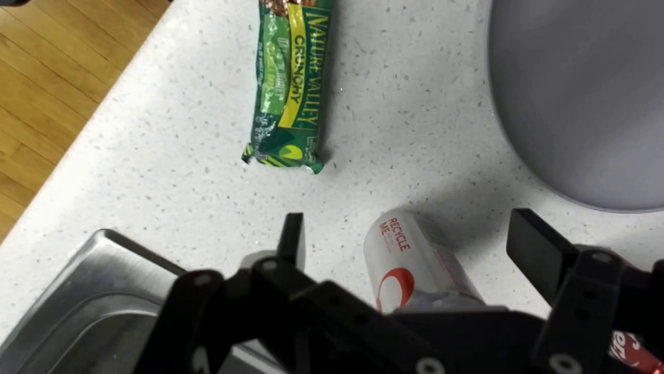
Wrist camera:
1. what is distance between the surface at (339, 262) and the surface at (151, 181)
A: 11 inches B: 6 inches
B
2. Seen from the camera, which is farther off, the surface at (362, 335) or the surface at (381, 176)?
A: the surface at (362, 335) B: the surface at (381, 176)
B
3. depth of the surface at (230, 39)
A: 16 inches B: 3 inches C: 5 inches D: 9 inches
D
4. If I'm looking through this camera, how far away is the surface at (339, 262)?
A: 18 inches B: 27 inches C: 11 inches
C
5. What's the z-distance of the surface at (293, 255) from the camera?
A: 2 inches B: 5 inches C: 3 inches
B
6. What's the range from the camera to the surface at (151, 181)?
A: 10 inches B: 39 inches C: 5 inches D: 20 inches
A
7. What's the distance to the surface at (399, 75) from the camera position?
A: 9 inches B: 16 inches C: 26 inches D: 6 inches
A
